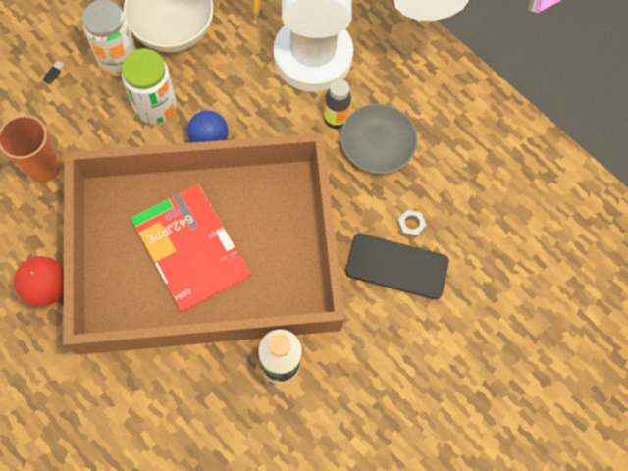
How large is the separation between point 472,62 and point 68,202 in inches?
28.30

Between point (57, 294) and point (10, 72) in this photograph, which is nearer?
point (57, 294)

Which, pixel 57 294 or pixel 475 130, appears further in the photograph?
pixel 475 130

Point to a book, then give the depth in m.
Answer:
(190, 247), 1.242 m

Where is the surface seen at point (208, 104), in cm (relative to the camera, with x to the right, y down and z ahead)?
(-17.8, -22.1, 134.2)

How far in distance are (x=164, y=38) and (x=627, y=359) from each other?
0.923m

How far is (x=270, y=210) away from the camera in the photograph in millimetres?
1279

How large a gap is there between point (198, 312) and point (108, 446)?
0.233 meters

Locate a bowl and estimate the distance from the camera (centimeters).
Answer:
(169,22), 138.9 centimeters

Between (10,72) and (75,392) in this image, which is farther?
(10,72)

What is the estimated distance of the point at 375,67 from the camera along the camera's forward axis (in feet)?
4.519

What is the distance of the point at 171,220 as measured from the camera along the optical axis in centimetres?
125.6

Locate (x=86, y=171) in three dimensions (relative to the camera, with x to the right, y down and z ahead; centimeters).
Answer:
(-36.0, -10.2, 126.2)

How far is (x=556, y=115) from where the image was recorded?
238.1 cm

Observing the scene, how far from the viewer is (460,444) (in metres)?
1.169

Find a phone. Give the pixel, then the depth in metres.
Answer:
[397,266], 1.249 metres

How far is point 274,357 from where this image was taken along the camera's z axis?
1077mm

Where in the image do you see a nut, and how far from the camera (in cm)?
[415, 218], 127.4 cm

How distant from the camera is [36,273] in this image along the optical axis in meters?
1.162

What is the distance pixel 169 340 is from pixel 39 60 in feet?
1.822

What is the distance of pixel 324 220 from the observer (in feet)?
3.947
